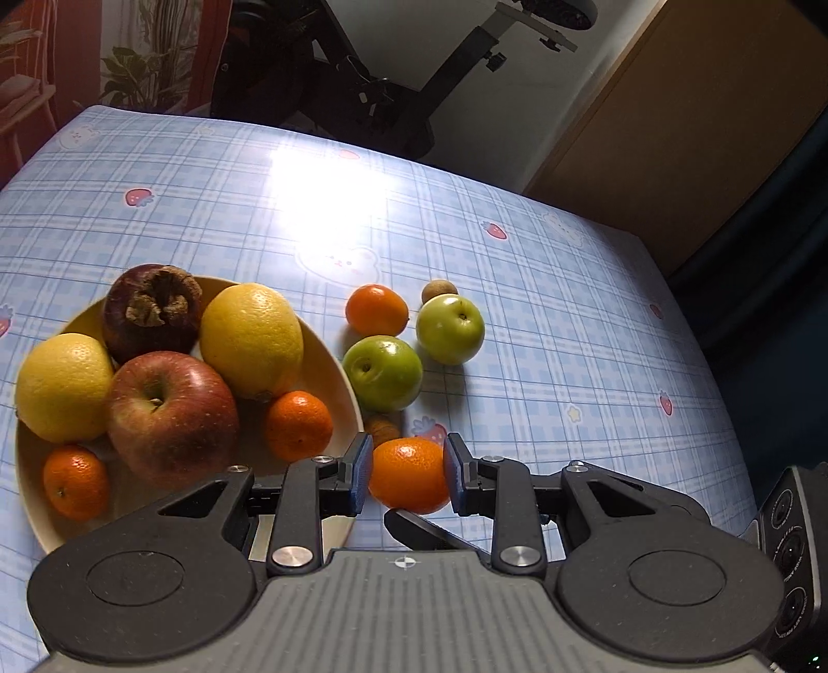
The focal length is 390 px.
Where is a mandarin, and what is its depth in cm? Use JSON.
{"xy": [409, 474], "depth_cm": 14.2}
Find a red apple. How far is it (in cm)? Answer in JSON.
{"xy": [171, 414], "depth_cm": 12.5}
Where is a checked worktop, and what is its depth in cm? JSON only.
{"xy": [570, 321], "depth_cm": 34.4}
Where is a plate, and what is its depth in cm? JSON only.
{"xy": [331, 363], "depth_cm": 20.3}
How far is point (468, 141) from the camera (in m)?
1.058
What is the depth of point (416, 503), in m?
0.142
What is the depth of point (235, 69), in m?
0.782
